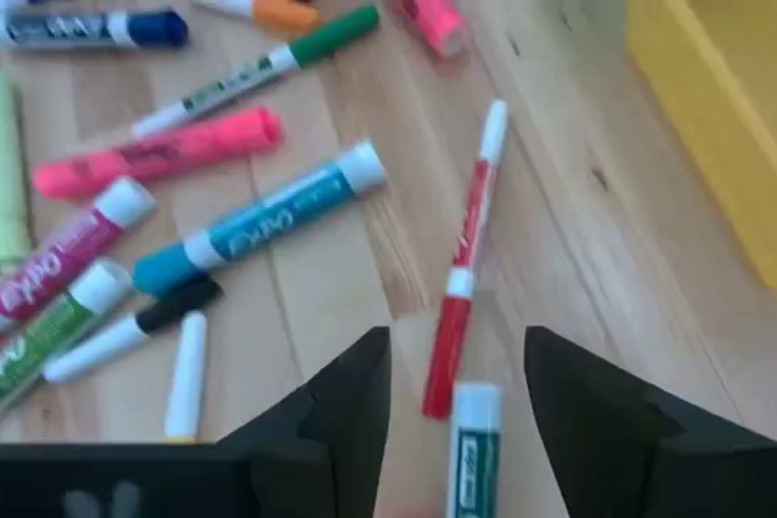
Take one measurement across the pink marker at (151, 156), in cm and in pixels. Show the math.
Real span ≈ 12.4 cm
Edges: (36, 187), (279, 123)
Apparent span = √((279 − 36)² + (187 − 123)²) = 251 px
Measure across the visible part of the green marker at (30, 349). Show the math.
Real span ≈ 1.5 cm
Edges: (19, 337), (44, 363)
Apparent span = √((44 − 19)² + (363 − 337)²) = 36 px
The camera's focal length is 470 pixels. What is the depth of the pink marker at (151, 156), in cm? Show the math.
Depth = focal length × real span ÷ apparent span = 470 × 12.4 ÷ 251 = 23.2 cm
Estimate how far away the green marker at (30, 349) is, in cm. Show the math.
Depth = focal length × real span ÷ apparent span = 470 × 1.5 ÷ 36 = 19.6 cm
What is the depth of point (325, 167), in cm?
20.1
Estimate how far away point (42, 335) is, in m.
0.20
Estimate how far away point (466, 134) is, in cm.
21.2
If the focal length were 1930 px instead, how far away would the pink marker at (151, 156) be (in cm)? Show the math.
Depth = focal length × real span ÷ apparent span = 1930 × 12.4 ÷ 251 = 95.3 cm
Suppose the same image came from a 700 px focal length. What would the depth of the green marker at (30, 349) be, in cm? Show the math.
Depth = focal length × real span ÷ apparent span = 700 × 1.5 ÷ 36 = 29.2 cm
